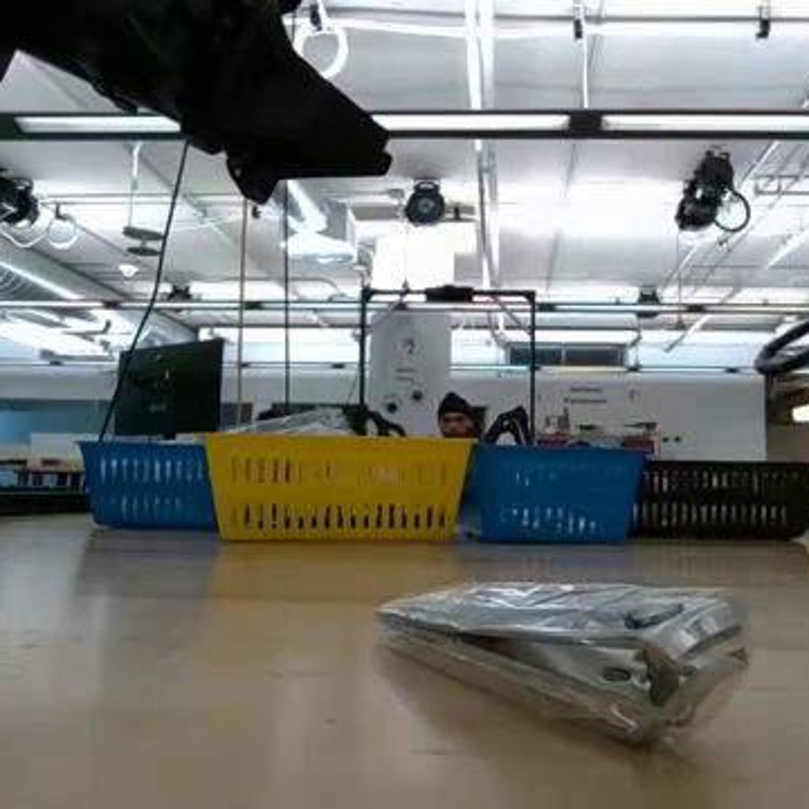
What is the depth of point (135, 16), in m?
0.279
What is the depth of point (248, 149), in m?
0.395
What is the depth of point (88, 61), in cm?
34.6
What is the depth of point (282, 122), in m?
0.342
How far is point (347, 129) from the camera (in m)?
0.352
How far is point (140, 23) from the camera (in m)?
0.280
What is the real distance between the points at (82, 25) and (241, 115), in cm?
9.1
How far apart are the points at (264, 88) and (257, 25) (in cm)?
2.8
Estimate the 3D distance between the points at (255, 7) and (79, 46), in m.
0.090
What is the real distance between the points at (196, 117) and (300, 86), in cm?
6.4
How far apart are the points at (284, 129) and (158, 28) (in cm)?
7.4
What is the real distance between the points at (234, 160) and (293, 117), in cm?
8.4
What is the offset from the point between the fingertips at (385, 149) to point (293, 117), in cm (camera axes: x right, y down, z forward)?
-3.9, -0.4, -3.1
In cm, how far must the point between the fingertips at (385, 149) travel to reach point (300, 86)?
5.0
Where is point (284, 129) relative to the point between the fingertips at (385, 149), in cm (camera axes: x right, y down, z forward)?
-4.4, 0.0, -2.8
